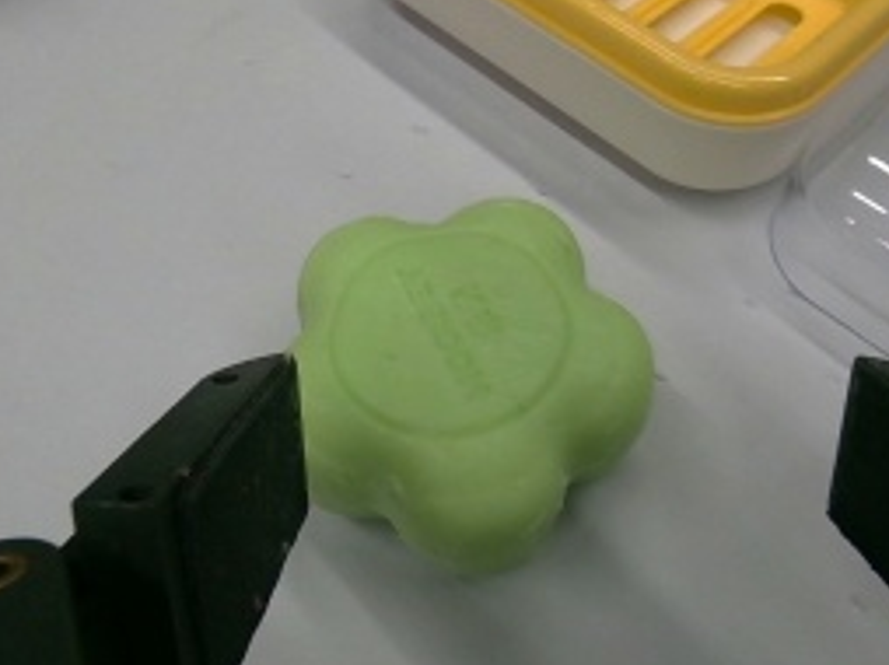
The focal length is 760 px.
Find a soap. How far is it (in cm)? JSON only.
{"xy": [470, 376], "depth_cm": 11.7}
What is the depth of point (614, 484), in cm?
14.4
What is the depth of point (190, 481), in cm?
6.7
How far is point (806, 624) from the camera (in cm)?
13.1
